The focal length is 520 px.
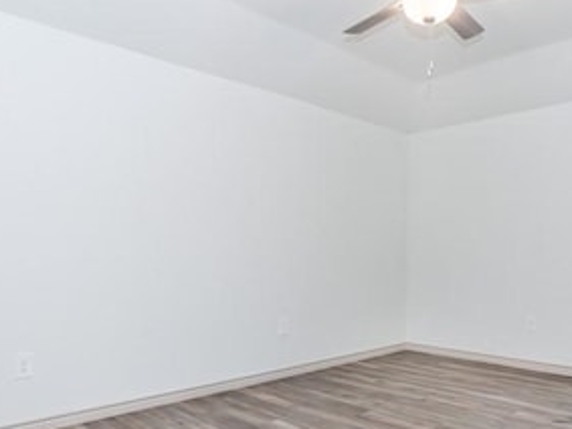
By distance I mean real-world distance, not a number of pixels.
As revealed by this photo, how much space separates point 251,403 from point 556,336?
103 inches

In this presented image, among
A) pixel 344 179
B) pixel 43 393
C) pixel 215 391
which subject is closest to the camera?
pixel 43 393

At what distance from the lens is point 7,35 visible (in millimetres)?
3171

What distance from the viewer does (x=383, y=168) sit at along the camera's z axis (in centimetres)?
523

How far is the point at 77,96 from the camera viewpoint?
3.38 metres

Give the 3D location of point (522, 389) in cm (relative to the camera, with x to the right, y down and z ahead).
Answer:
(180, 132, 359)

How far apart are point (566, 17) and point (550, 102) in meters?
1.12

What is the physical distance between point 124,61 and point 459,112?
115 inches

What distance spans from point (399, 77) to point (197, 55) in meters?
1.75

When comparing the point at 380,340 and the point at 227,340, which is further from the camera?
the point at 380,340

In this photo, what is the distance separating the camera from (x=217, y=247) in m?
3.93

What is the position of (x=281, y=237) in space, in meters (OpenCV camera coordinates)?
(0.01, 0.21, 4.34)

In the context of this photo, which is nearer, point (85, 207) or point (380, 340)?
point (85, 207)

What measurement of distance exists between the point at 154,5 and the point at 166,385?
2.39 metres

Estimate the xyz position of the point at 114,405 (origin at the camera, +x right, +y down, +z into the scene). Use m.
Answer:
(-1.05, 1.22, 3.34)

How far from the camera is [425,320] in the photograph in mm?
5159

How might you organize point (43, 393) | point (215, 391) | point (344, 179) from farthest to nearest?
point (344, 179)
point (215, 391)
point (43, 393)

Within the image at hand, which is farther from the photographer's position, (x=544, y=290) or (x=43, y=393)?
(x=544, y=290)

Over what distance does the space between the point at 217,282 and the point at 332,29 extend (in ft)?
6.46

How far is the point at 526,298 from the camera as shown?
4.32 m

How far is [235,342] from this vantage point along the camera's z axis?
13.0ft

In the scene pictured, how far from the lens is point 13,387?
3026 millimetres

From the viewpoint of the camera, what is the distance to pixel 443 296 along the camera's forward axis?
5015 mm
